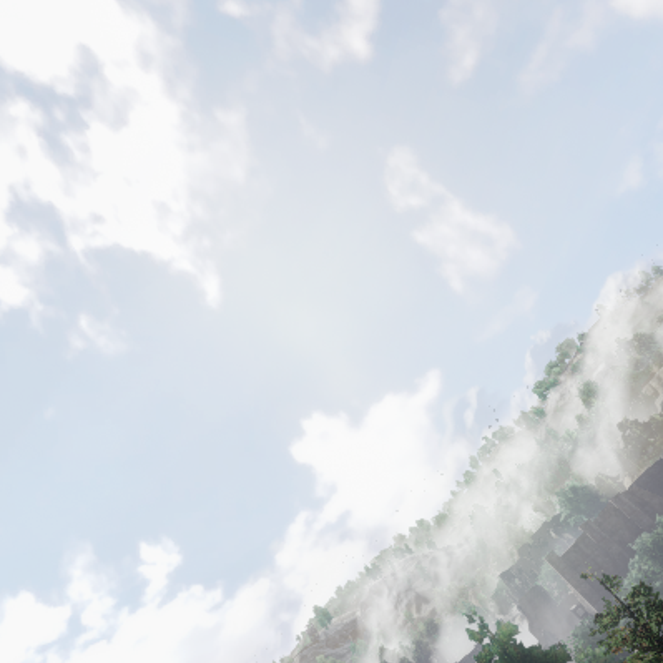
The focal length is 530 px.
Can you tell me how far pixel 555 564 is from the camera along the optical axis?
2102 inches

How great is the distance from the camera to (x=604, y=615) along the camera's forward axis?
55.6 ft

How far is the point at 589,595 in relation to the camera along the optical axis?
168 ft

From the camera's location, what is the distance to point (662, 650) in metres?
15.4

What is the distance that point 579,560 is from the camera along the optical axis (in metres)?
53.2

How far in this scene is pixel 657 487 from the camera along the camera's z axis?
62157 millimetres
